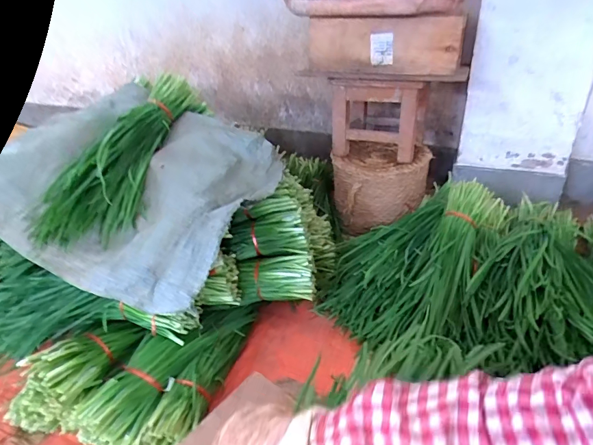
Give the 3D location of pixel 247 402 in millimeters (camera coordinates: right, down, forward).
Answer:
(-58, 214, 479)

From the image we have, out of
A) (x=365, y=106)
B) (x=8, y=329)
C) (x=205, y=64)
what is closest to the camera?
(x=8, y=329)

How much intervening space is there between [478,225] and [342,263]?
0.334 m

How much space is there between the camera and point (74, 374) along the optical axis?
0.674 meters

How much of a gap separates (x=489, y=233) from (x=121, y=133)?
0.868m

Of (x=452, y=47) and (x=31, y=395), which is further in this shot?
(x=452, y=47)

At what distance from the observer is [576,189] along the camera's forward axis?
116.3cm

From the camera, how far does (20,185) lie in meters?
0.850

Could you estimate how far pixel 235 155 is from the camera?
0.891m

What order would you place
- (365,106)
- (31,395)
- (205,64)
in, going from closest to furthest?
(31,395), (365,106), (205,64)

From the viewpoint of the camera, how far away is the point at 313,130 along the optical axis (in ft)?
4.866

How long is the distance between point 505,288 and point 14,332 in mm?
923

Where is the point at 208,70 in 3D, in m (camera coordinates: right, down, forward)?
(-0.337, -0.583, 1.536)

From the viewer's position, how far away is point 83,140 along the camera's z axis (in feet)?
2.942

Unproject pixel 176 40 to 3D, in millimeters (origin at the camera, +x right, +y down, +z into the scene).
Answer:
(-447, -679, 1493)

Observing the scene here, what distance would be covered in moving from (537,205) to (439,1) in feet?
1.840

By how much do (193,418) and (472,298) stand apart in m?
0.576

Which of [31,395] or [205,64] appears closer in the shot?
[31,395]

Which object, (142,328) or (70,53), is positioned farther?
(70,53)

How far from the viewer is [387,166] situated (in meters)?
1.096

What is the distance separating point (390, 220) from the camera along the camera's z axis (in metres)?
1.137

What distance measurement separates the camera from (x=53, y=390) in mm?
651

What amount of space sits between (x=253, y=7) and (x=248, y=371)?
1089mm
